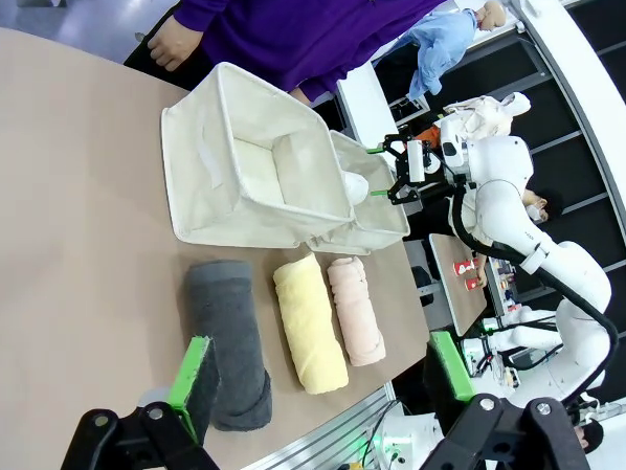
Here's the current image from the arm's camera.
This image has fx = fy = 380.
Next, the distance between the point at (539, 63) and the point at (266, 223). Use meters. 4.518
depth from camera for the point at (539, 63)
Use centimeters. 355.5
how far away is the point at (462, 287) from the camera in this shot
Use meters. 2.402
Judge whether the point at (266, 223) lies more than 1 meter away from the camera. no
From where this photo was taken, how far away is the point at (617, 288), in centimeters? 307.6
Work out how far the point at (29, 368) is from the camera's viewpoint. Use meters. 0.270
